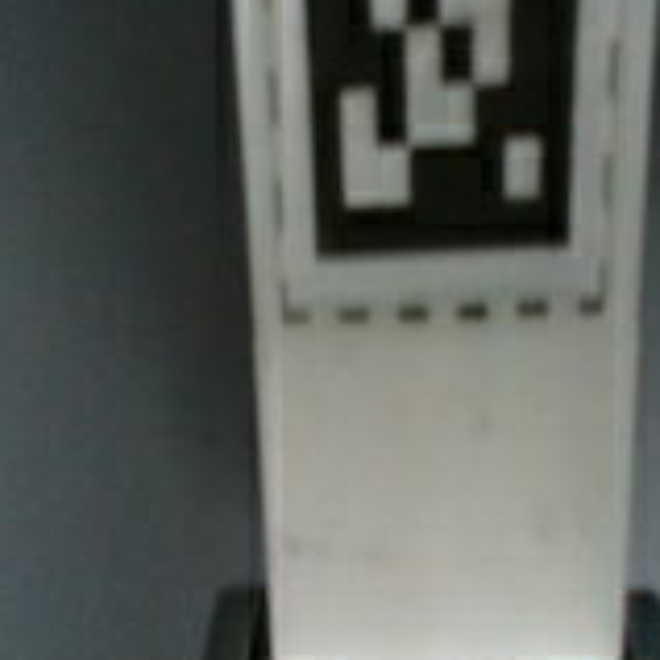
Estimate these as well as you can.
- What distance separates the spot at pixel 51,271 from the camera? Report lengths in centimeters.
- 9.2cm.
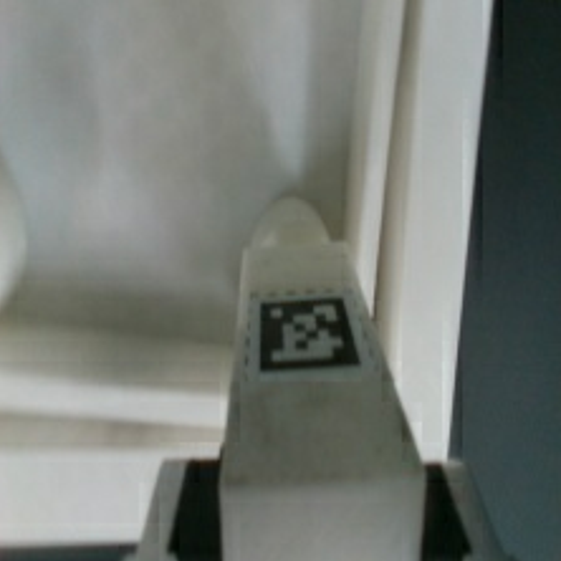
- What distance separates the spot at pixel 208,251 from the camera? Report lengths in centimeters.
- 15.4cm.
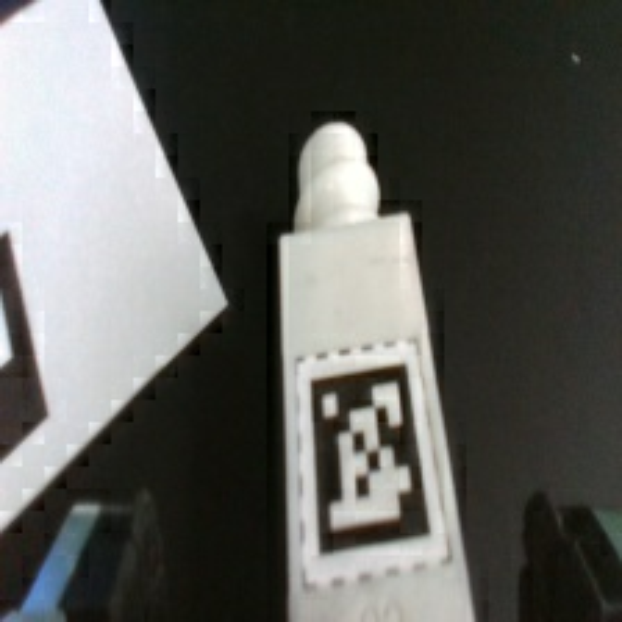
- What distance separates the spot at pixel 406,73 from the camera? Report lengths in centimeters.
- 16.1cm.
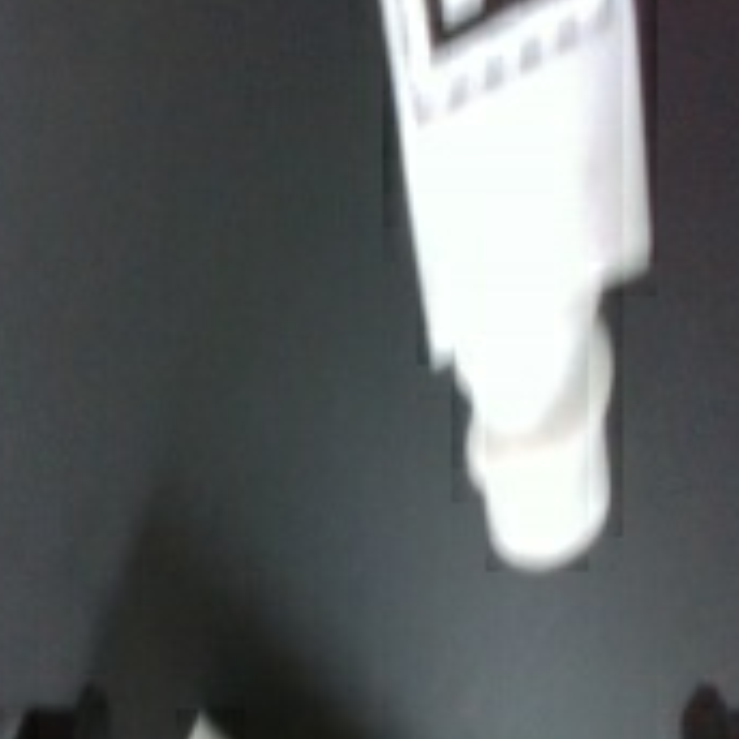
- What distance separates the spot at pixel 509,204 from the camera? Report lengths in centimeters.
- 9.3cm.
